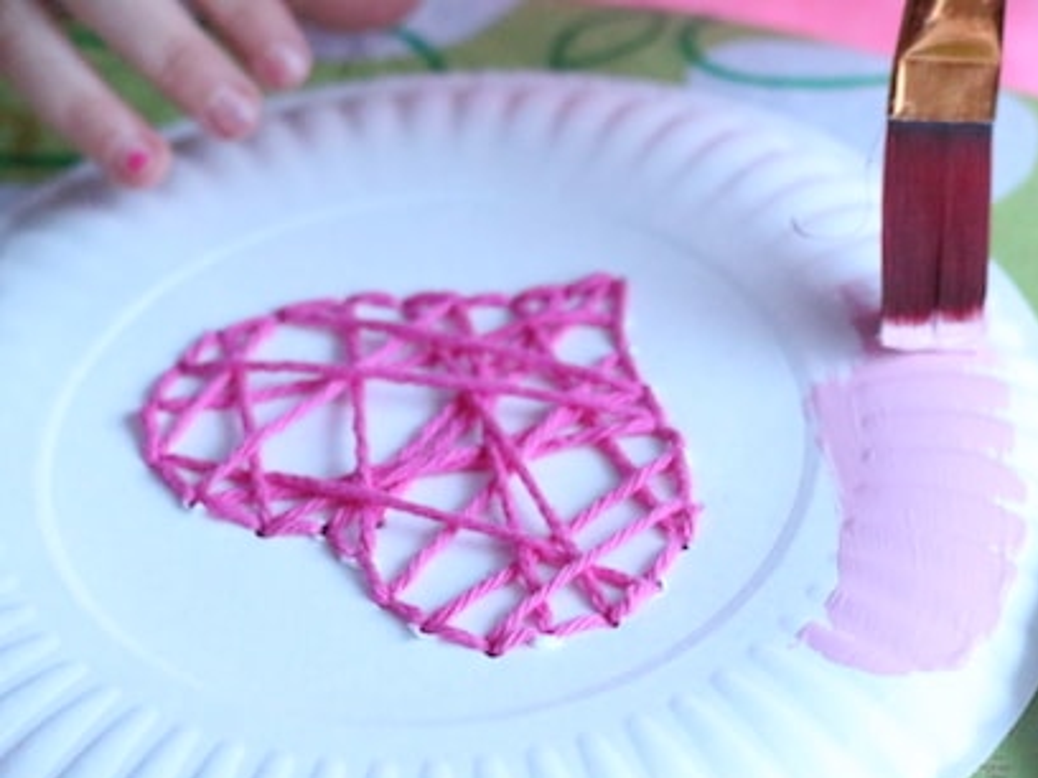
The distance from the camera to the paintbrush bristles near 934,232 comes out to 555 mm.
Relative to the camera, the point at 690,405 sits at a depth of 567 mm.
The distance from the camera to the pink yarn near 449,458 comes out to 556 mm.
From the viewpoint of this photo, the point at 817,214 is 606 mm away.
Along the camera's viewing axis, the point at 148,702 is 520 mm out.
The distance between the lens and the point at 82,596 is 537 mm.
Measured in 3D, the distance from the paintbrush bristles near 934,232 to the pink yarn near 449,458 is 99 mm.
